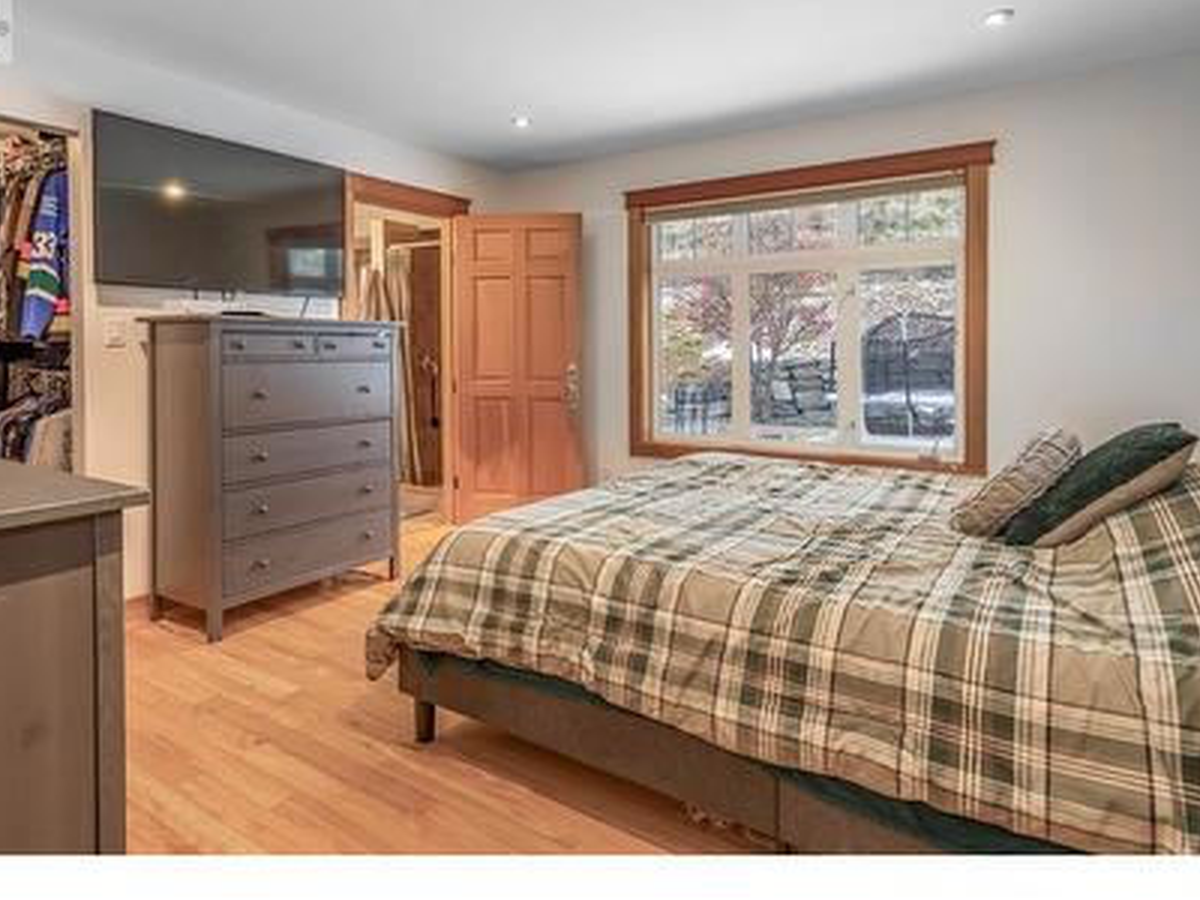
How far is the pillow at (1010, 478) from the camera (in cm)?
194.8
